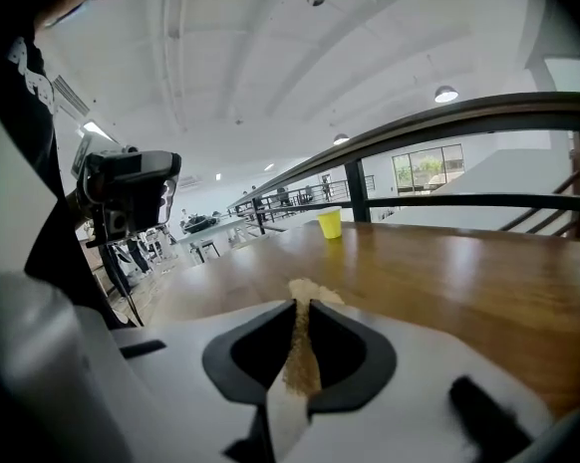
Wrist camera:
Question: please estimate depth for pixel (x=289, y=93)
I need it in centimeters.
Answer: 305 cm

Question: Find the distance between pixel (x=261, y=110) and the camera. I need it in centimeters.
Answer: 355 cm

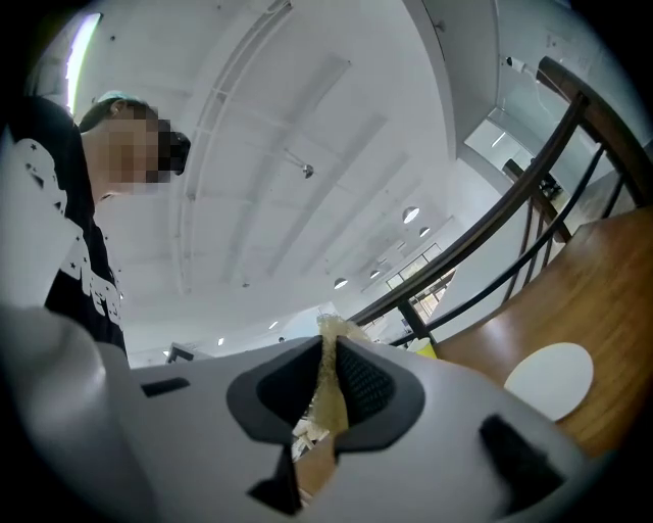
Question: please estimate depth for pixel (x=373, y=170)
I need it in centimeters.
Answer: 356 cm

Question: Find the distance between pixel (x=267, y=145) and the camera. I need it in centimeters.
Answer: 207 cm

